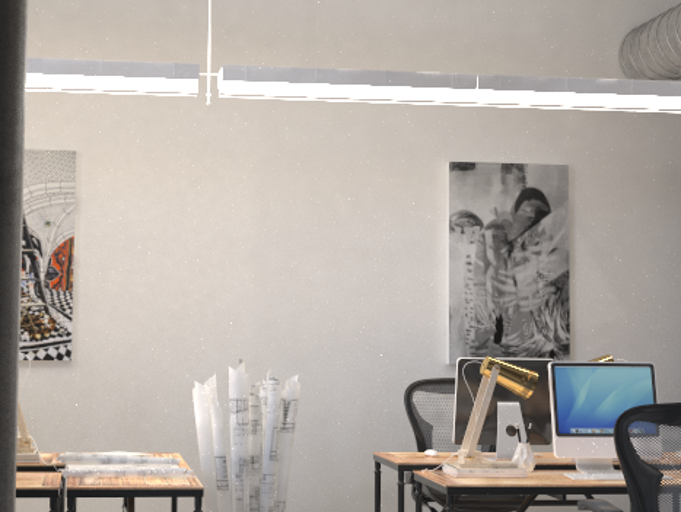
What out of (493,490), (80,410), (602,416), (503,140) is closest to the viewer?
(493,490)

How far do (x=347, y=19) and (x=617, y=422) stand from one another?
3527 millimetres

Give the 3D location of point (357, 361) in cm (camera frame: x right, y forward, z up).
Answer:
(10, 752, -61)

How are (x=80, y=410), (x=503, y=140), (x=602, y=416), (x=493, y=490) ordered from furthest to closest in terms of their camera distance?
(x=503, y=140), (x=80, y=410), (x=602, y=416), (x=493, y=490)

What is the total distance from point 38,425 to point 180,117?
6.30 feet

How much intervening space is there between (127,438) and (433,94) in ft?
8.86

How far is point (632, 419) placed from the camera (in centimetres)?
490

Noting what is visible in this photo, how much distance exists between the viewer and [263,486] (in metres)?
6.01

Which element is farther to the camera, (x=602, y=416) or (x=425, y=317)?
(x=425, y=317)

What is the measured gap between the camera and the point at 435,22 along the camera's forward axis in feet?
25.4

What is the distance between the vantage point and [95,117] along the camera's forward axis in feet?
24.0

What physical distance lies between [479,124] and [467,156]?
8.1 inches

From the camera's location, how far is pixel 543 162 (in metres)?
7.81

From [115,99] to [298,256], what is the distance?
54.4 inches

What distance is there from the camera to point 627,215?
311 inches

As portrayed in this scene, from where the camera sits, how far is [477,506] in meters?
6.63

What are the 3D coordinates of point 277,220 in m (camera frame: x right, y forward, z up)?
(-0.36, 7.48, 0.20)

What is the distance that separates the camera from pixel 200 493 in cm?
497

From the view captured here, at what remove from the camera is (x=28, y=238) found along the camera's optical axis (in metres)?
7.15

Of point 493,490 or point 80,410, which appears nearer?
point 493,490

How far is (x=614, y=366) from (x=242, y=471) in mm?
1731

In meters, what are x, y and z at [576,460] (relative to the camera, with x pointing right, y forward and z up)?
(1.04, 5.84, -0.90)
